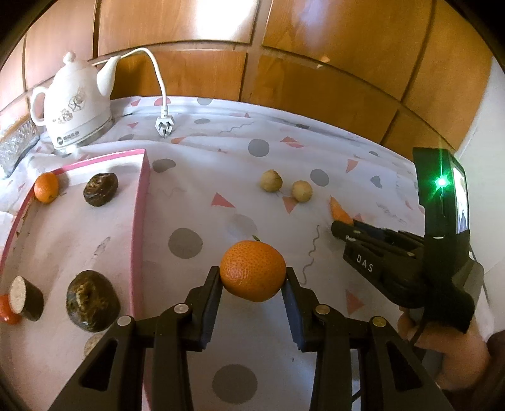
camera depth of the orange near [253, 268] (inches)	4.1
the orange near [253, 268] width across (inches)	1.5
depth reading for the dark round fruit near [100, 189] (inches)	6.0
